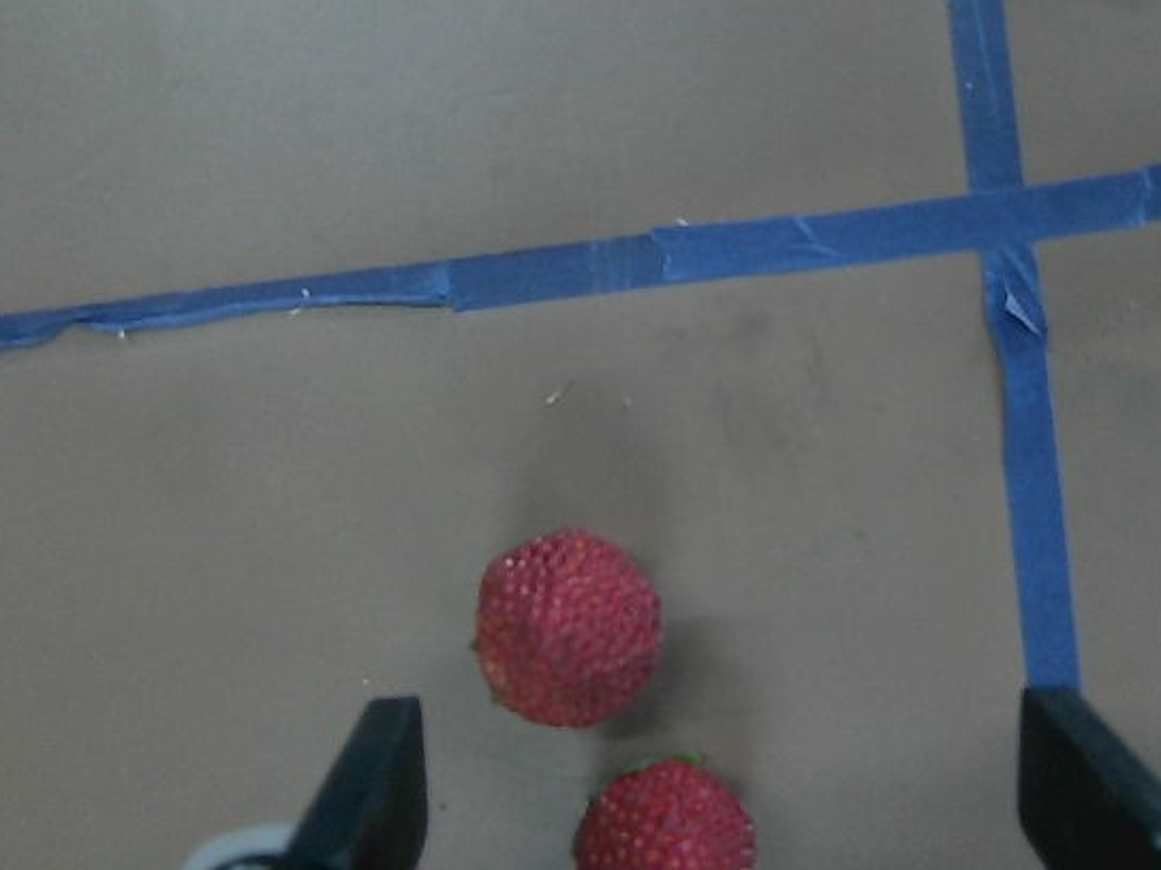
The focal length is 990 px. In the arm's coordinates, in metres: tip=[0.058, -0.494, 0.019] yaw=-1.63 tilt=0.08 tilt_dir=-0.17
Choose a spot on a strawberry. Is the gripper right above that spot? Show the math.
Strawberry: pixel (567, 614)
Spot straight below the gripper: (705, 664)
Error right in the picture ~ -0.023 m
Error up in the picture ~ 0.019 m
Picture right, in the arm's axes = (cos(yaw), sin(yaw)) = (cos(-1.63), sin(-1.63)) = (-0.059, -0.998)
Picture up, in the arm's axes = (-sin(yaw), cos(yaw)) = (0.998, -0.059)
Move = error right * picture right + error up * picture up = -0.023 * (-0.059, -0.998) + 0.019 * (0.998, -0.059) = (0.020, 0.022) m
Goal = tip + move = (0.058, -0.494) + (0.020, 0.022) = (0.078, -0.472) m
Distance to move = sqrt(0.020**2 + 0.022**2) = 0.030 m
Lined up (within 0.02 m)? 0.030 >= 0.02, so no
